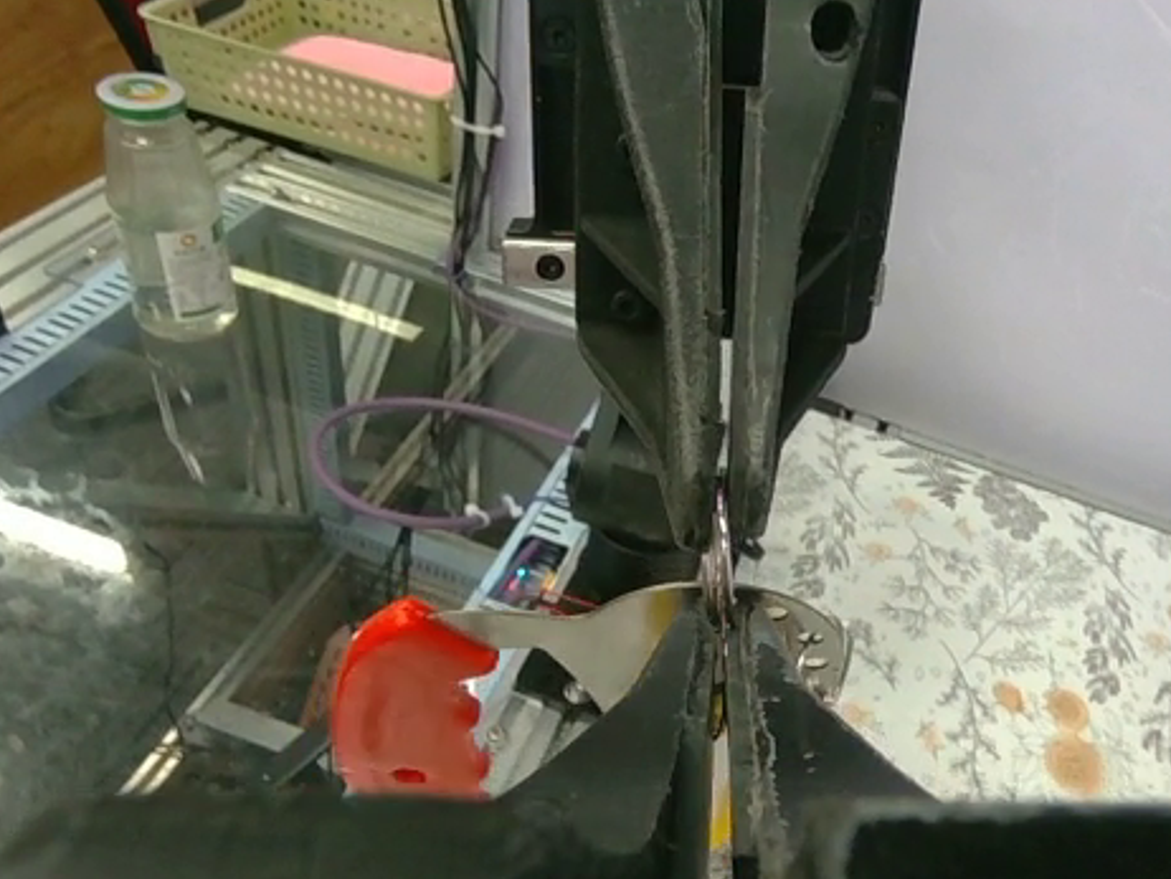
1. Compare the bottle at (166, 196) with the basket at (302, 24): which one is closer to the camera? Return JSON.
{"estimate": "bottle"}
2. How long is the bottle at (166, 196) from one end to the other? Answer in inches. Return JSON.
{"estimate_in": 6.8}
